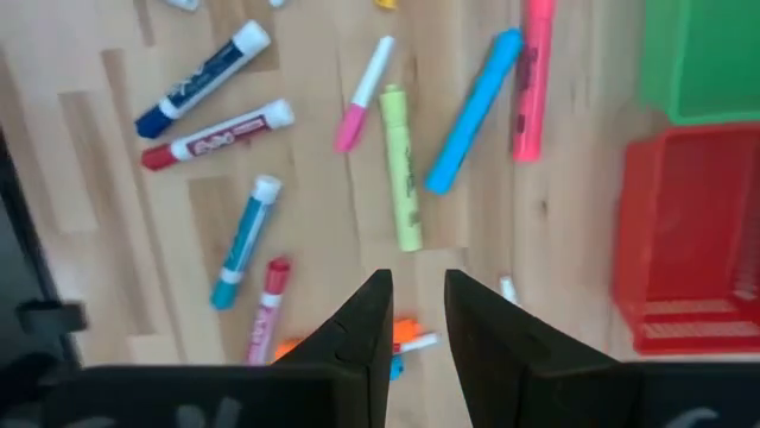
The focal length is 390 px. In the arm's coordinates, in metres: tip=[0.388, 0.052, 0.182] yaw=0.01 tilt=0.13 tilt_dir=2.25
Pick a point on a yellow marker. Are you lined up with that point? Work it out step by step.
Yellow marker: at (400, 168)
Going straight down, the gripper lands at: (416, 177)
Error right in the picture ≈ -0.012 m
Error up in the picture ≈ 0.009 m
Picture right, in the arm's axes = (cos(yaw), sin(yaw)) = (cos(0.01), sin(0.01)) = (1.000, 0.010)
Picture up, in the arm's axes = (-sin(yaw), cos(yaw)) = (-0.010, 1.000)
Move = error right × picture right + error up × picture up = -0.012 × (1.000, 0.010) + 0.009 × (-0.010, 1.000) = (-0.012, 0.009) m
Goal = tip + move = (0.388, 0.052) + (-0.012, 0.009) = (0.376, 0.061) m
Distance to move = √((-0.012)² + 0.009²) = 0.015 m
Lined up (within 0.02 m)? 0.015 < 0.02, so yes
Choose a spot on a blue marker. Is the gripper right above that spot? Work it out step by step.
Blue marker: at (474, 109)
Going straight down, the gripper lands at: (416, 177)
Error right in the picture ≈ 0.038 m
Error up in the picture ≈ 0.050 m
Picture right, in the arm's axes = (cos(yaw), sin(yaw)) = (cos(0.01), sin(0.01)) = (1.000, 0.010)
Picture up, in the arm's axes = (-sin(yaw), cos(yaw)) = (-0.010, 1.000)
Move = error right × picture right + error up × picture up = 0.038 × (1.000, 0.010) + 0.050 × (-0.010, 1.000) = (0.037, 0.050) m
Goal = tip + move = (0.388, 0.052) + (0.037, 0.050) = (0.425, 0.102) m
Distance to move = √(0.037² + 0.050²) = 0.062 m
Lined up (within 0.02 m)? 0.062 ≥ 0.02, so no
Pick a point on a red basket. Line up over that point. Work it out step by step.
Red basket: at (695, 243)
Going straight down, the gripper lands at: (416, 177)
Error right in the picture ≈ 0.217 m
Error up in the picture ≈ -0.047 m
Picture right, in the arm's axes = (cos(yaw), sin(yaw)) = (cos(0.01), sin(0.01)) = (1.000, 0.010)
Picture up, in the arm's axes = (-sin(yaw), cos(yaw)) = (-0.010, 1.000)
Move = error right × picture right + error up × picture up = 0.217 × (1.000, 0.010) + (-0.047) × (-0.010, 1.000) = (0.217, -0.045) m
Goal = tip + move = (0.388, 0.052) + (0.217, -0.045) = (0.605, 0.007) m
Distance to move = √(0.217² + (-0.045)²) = 0.222 m
Lined up before the move (within 0.02 m)? 0.222 ≥ 0.02, so no
